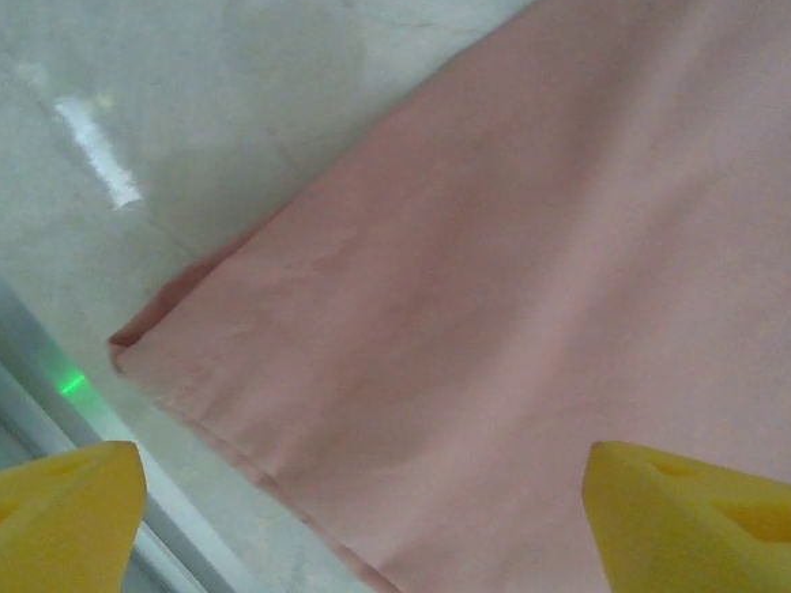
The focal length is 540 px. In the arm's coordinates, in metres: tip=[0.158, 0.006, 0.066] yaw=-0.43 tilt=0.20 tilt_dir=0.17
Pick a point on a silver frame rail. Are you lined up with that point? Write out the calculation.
Silver frame rail: pixel (14, 389)
Where the gripper would land: (330, 337)
Gap right in the picture ≈ -0.082 m
Gap up in the picture ≈ -0.011 m
Picture right, in the arm's axes = (cos(yaw), sin(yaw)) = (cos(-0.43), sin(-0.43)) = (0.909, -0.417)
Picture up, in the arm's axes = (-sin(yaw), cos(yaw)) = (0.417, 0.909)
Move = gap right * picture right + gap up * picture up = -0.082 * (0.909, -0.417) + (-0.011) * (0.417, 0.909) = (-0.079, 0.024) m
New position = tip + move = (0.158, 0.006) + (-0.079, 0.024) = (0.079, 0.030) m
Distance to move = sqrt((-0.079)^2 + 0.024^2) = 0.083 m
Lined up (within 0.02 m)? 0.083 >= 0.02, so no
